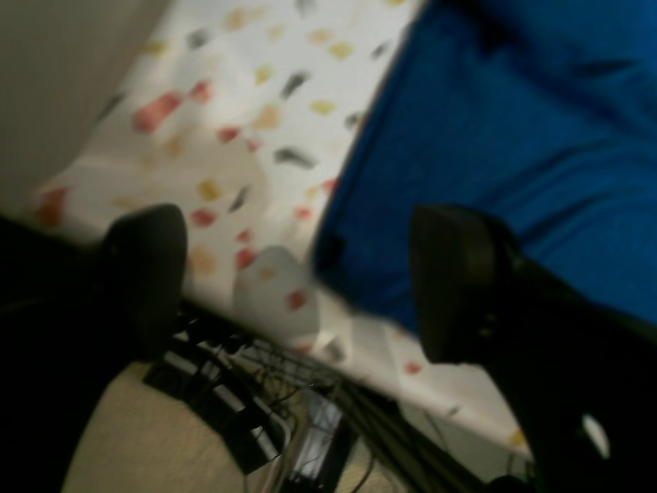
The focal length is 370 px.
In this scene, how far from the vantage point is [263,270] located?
15.4cm

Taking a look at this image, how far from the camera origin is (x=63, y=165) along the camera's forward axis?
0.489 ft

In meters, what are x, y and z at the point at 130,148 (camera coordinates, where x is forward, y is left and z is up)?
(0.146, 0.080, 0.040)

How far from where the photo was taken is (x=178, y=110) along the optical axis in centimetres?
15.4

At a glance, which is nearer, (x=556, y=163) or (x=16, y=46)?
(x=16, y=46)

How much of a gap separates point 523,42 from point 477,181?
8.8 centimetres

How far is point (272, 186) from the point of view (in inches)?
6.74

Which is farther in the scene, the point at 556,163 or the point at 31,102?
the point at 556,163

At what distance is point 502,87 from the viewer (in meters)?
0.213

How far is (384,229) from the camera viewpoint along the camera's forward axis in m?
0.187

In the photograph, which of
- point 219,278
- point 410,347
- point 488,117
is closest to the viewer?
point 219,278

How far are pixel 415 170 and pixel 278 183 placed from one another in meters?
0.072

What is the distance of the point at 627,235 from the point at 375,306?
17.1cm

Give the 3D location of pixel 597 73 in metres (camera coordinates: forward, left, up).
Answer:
(0.232, -0.160, 0.103)

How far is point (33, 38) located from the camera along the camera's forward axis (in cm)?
14.8

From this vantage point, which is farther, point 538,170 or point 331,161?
point 538,170

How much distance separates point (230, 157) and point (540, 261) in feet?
0.581

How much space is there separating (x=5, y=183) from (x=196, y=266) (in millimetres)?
87

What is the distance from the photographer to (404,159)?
0.194 m

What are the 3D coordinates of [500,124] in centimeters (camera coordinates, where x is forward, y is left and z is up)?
(21.1, -9.4, 6.7)

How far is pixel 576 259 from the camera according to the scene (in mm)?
222

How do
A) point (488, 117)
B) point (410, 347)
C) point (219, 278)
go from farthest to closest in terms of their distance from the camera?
point (488, 117), point (410, 347), point (219, 278)

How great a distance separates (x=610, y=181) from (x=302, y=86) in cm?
19.2
